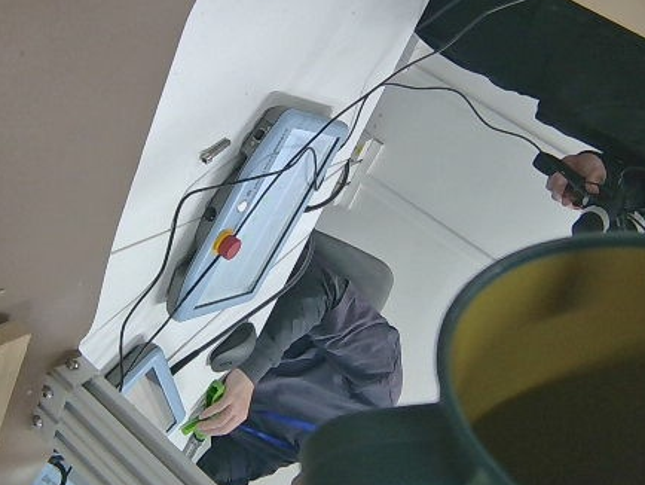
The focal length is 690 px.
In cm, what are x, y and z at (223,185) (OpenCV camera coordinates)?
(-11.0, -6.4, 76.0)

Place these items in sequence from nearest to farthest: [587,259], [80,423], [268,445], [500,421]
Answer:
[587,259], [500,421], [80,423], [268,445]

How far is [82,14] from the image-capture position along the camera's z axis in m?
0.32

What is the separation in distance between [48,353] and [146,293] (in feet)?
1.08

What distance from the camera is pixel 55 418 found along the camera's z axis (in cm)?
49.6

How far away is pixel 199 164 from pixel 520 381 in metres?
0.59

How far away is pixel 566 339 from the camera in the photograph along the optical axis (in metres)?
0.17

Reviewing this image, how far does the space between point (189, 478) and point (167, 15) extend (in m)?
0.30

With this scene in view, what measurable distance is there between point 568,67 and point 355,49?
0.46m

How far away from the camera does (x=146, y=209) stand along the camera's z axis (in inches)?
27.19

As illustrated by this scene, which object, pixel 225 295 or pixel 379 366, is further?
pixel 379 366

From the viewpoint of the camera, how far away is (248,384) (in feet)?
4.34

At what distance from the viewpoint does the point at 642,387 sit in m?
0.17

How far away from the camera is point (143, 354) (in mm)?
860

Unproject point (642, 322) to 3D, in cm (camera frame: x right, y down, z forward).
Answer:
(7.3, 1.8, 16.3)

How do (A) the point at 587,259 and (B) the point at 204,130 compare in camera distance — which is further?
(B) the point at 204,130

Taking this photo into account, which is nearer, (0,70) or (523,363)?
(523,363)

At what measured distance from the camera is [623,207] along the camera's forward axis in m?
1.09

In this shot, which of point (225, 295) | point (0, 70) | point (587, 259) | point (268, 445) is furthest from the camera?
point (268, 445)

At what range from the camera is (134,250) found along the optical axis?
72.1cm

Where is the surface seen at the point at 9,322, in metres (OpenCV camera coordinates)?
(-0.191, 0.049, 0.413)

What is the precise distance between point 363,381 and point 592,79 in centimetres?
72.7

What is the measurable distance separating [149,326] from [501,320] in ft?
2.49
